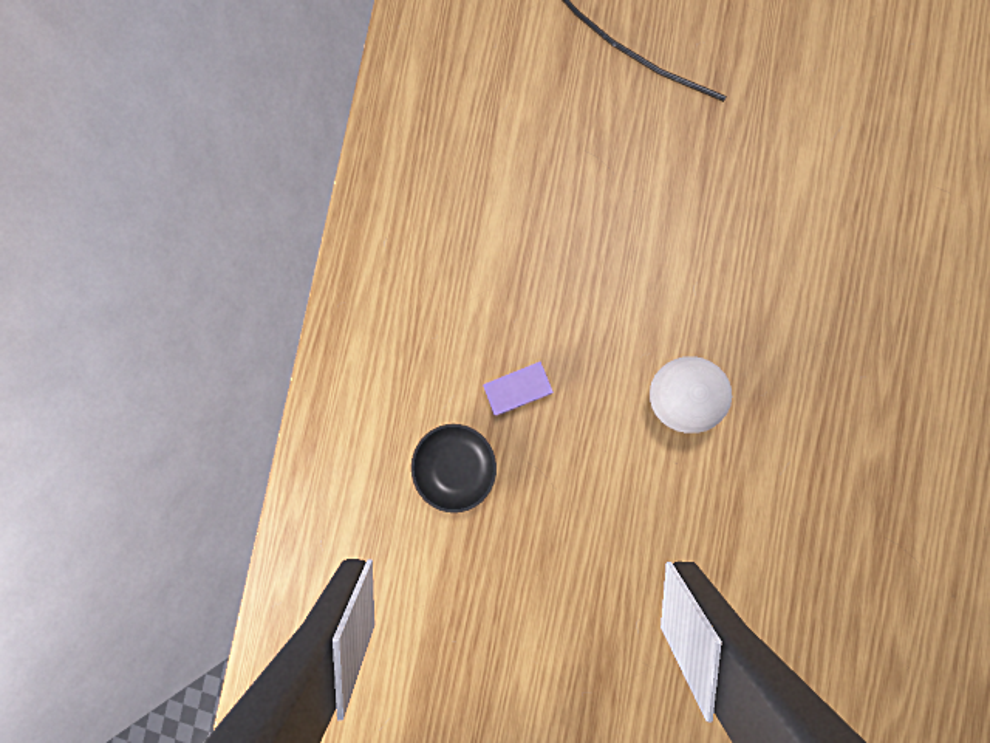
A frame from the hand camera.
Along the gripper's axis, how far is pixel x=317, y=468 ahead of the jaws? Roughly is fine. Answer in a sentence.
For the fingertips to be even with pixel x=317, y=468, the arm must advance 31 centimeters.
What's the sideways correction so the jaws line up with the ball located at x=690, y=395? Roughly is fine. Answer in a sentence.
For the fingers to line up with the ball located at x=690, y=395, the hand should shift 14 centimeters right.
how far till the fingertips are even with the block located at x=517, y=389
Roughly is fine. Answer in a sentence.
The approach depth from the fingertips to the block located at x=517, y=389 is about 29 centimeters.
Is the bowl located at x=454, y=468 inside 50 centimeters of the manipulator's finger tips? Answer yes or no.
Yes
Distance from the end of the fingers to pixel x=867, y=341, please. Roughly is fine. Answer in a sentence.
From the fingertips, the distance to pixel x=867, y=341 comes to 41 centimeters.
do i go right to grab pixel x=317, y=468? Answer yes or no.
No
